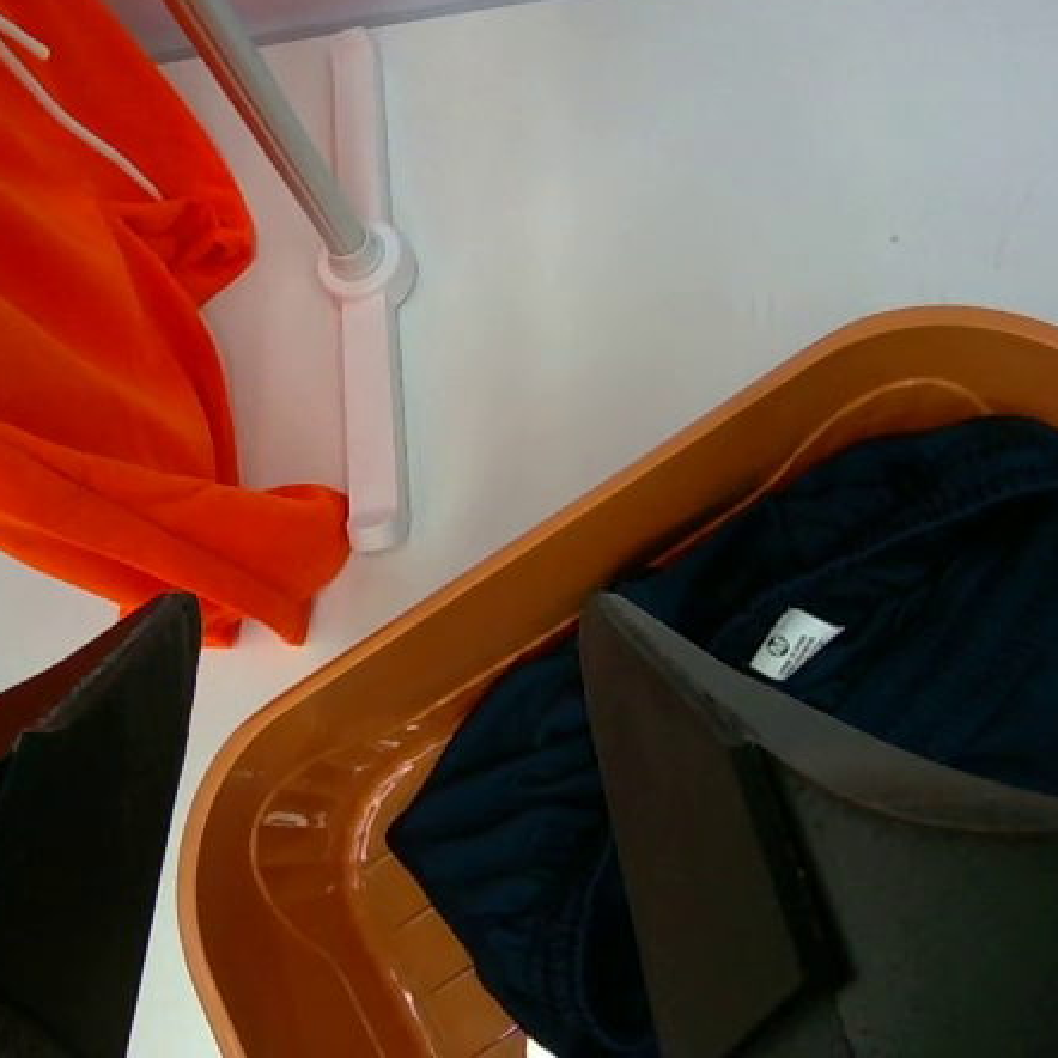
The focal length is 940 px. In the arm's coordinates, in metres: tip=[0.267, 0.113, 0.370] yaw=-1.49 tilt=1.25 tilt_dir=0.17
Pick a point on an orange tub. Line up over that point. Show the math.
Orange tub: pixel (321, 956)
Where the gripper would land: (574, 766)
Error right in the picture ≈ -0.108 m
Error up in the picture ≈ -0.074 m
Picture right, in the arm's axes = (cos(yaw), sin(yaw)) = (cos(-1.49), sin(-1.49)) = (0.081, -0.997)
Picture up, in the arm's axes = (-sin(yaw), cos(yaw)) = (0.997, 0.081)
Move = error right · picture right + error up · picture up = -0.108 · (0.081, -0.997) + (-0.074) · (0.997, 0.081) = (-0.083, 0.102) m
Target = tip + move = (0.267, 0.113) + (-0.083, 0.102) = (0.184, 0.215) m
Length of the move = √((-0.083)² + 0.102²) = 0.132 m
Lined up before the move (within 0.02 m)? 0.132 ≥ 0.02, so no
